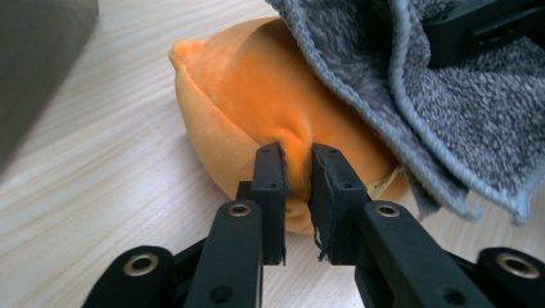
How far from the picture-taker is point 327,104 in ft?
0.330

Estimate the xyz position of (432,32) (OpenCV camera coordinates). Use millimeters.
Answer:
(66, -50, 114)

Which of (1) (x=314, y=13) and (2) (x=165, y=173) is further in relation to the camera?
(2) (x=165, y=173)

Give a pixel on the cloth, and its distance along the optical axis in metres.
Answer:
[444, 128], 0.107 metres

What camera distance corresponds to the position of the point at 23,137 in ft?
0.515

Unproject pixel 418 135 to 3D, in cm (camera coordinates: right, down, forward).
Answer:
(5.5, -0.7, 10.6)

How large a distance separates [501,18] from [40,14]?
29.4cm

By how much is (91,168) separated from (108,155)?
0.011 meters

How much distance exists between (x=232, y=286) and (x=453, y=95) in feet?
0.372

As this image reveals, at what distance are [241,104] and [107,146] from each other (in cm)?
10.9

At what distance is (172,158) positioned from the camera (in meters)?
0.172

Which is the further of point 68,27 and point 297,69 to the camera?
point 68,27

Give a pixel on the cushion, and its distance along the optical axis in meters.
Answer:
(257, 109), 0.101 meters

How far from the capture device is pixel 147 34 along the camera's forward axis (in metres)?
0.235

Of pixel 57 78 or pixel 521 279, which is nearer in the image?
pixel 521 279

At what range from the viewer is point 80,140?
16.5 cm

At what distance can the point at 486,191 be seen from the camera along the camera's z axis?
10.4 cm

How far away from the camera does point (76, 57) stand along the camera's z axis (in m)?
0.202

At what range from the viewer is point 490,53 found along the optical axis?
0.393 ft
